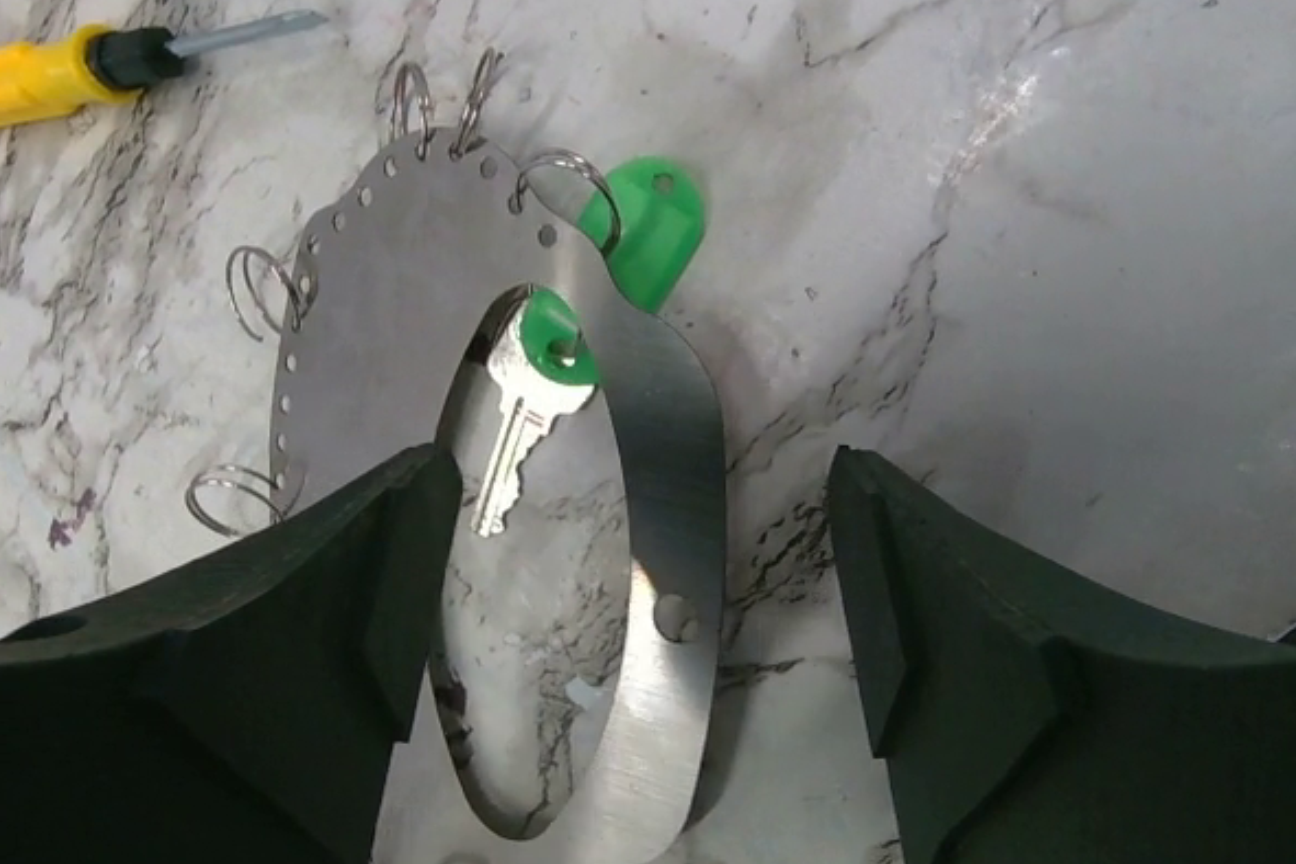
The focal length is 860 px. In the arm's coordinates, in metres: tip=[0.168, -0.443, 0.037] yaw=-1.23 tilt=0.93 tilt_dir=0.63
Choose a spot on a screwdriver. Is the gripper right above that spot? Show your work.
Screwdriver: at (99, 64)
Going straight down, the gripper lands at: (658, 463)
Gap right in the image ≈ -0.144 m
Gap up in the image ≈ 0.089 m
Image right, in the arm's axes = (cos(yaw), sin(yaw)) = (cos(-1.23), sin(-1.23)) = (0.334, -0.942)
Image up, in the arm's axes = (-sin(yaw), cos(yaw)) = (0.942, 0.334)
Move = gap right * image right + gap up * image up = -0.144 * (0.334, -0.942) + 0.089 * (0.942, 0.334) = (0.036, 0.165) m
Goal = tip + move = (0.168, -0.443) + (0.036, 0.165) = (0.204, -0.278) m
Distance to move = sqrt(0.036^2 + 0.165^2) = 0.169 m
Lined up (within 0.02 m)? 0.169 >= 0.02, so no
